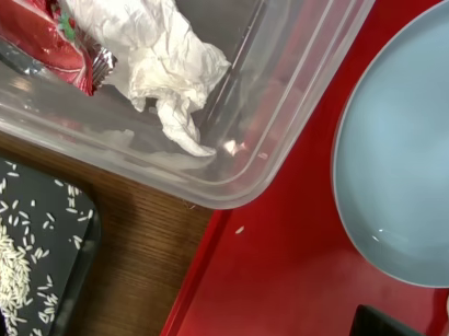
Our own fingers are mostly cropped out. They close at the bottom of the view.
What's the depth to the pale blue-white bowl at (433, 169)?
[1] 12.3 cm
[2] 23.8 cm
2
How far does the red tray at (281, 278) sit from the gripper fingertips?
[1] 17.5 cm
[2] 12.5 cm
1
Relative to the hand, does the pale blue-white bowl at (433, 169) fall on the left or right?
[1] right
[2] left
1
